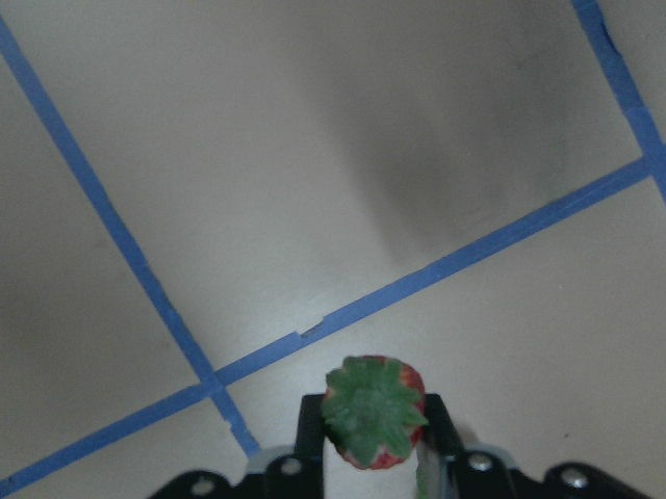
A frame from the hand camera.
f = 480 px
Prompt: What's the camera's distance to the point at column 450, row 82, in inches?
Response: Approximately 8.7 inches.

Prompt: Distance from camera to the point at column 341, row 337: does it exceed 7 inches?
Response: yep

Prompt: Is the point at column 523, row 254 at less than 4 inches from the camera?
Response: nope

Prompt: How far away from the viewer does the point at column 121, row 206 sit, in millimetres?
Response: Its depth is about 241 millimetres.

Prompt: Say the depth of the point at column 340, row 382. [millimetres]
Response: Estimated at 141 millimetres.

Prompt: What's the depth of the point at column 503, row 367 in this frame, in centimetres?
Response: The point at column 503, row 367 sits about 24.5 centimetres away.

